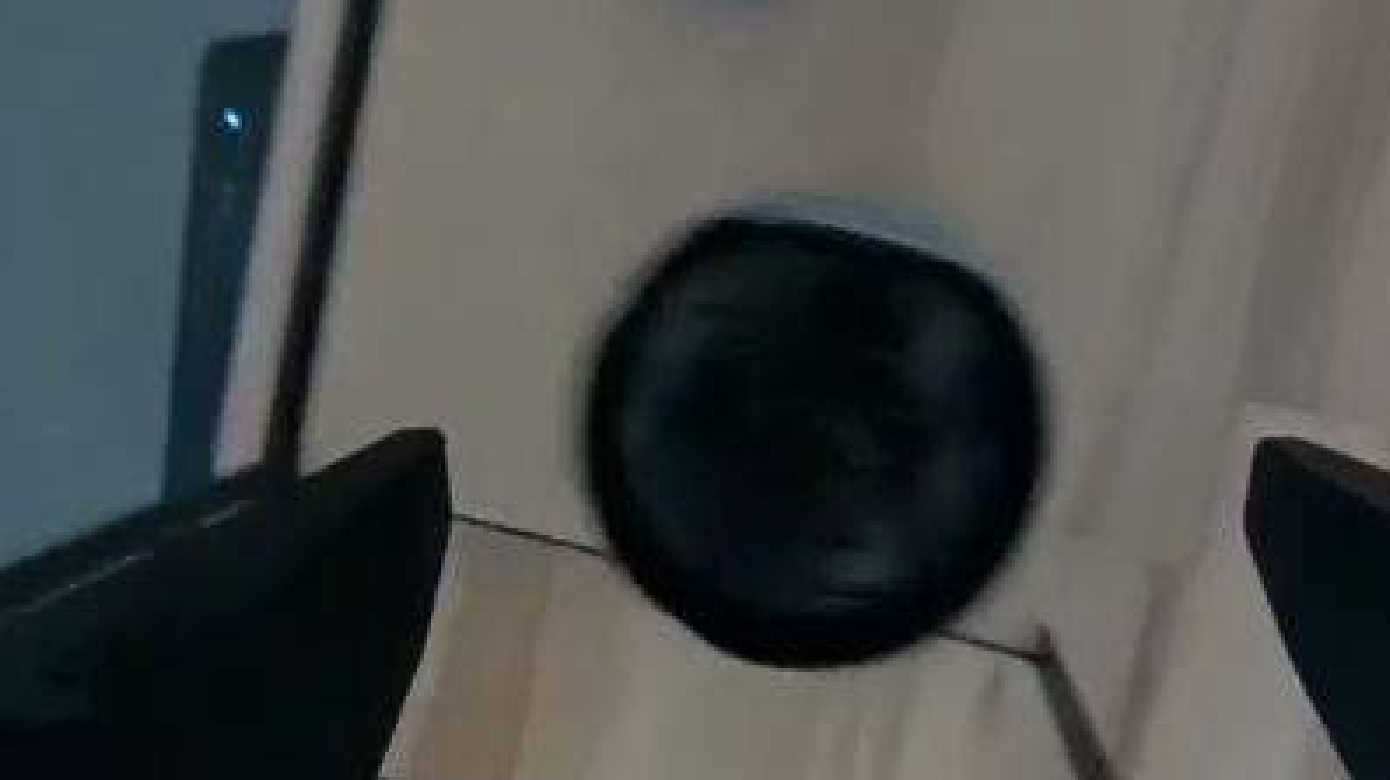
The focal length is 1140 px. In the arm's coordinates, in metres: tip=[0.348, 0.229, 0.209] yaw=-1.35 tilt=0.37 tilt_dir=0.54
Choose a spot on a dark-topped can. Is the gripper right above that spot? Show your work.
Dark-topped can: pixel (817, 431)
Spot straight below the gripper: (889, 472)
Gap right in the image: about -0.008 m
Gap up in the image: about 0.005 m
Image right, in the arm's axes = (cos(yaw), sin(yaw)) = (cos(-1.35), sin(-1.35)) = (0.219, -0.976)
Image up, in the arm's axes = (-sin(yaw), cos(yaw)) = (0.976, 0.219)
Move = gap right * image right + gap up * image up = -0.008 * (0.219, -0.976) + 0.005 * (0.976, 0.219) = (0.003, 0.009) m
New position = tip + move = (0.348, 0.229) + (0.003, 0.009) = (0.351, 0.238) m
Length of the move = sqrt(0.003^2 + 0.009^2) = 0.009 m
Lined up (within 0.02 m)? 0.009 < 0.02, so yes
